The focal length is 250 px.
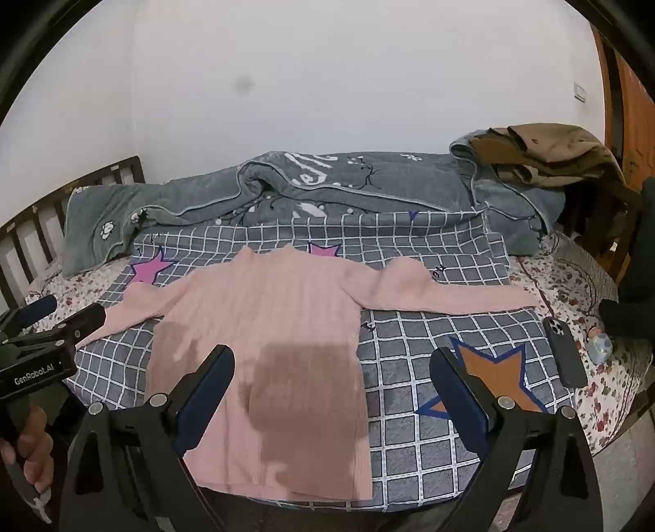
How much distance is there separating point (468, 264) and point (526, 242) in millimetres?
224

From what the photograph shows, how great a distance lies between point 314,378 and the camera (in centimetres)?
29.6

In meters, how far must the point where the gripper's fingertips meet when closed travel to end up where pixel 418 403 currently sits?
0.206

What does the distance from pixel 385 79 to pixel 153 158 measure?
3.841 feet

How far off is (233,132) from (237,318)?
89.8 centimetres

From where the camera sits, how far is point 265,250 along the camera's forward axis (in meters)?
0.613

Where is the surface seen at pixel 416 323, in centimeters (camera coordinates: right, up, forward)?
(12.9, -6.8, 37.0)

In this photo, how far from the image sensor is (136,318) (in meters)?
0.383

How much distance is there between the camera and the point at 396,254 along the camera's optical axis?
547 millimetres

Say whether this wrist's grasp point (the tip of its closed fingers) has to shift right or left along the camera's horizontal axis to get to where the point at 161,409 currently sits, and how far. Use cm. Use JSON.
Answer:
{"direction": "left", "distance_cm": 5.4}

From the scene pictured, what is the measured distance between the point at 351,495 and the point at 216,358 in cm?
24.3

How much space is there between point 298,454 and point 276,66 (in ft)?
3.825

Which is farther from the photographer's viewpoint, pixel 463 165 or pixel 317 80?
pixel 317 80

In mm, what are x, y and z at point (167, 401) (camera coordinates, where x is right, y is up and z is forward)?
(-53, -39, 61)

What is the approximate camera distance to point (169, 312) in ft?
1.330

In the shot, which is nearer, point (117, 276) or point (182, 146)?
point (117, 276)

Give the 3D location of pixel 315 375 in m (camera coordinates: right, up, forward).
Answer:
(-0.022, -0.119, 0.298)

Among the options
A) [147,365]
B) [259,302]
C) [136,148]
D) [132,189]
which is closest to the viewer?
[147,365]

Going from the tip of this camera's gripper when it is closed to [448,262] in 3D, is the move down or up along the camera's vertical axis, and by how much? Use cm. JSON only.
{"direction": "up", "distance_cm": 7.5}

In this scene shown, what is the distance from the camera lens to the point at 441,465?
0.211 m

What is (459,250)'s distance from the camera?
22.66 inches

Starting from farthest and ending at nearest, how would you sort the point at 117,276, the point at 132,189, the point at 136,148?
the point at 136,148, the point at 132,189, the point at 117,276

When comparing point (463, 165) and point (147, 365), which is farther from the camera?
point (463, 165)

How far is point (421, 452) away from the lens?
0.746ft

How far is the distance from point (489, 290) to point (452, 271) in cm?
9.5

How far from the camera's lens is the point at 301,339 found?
0.345m

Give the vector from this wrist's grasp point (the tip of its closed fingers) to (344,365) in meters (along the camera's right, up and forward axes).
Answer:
(0.014, -0.070, 0.173)
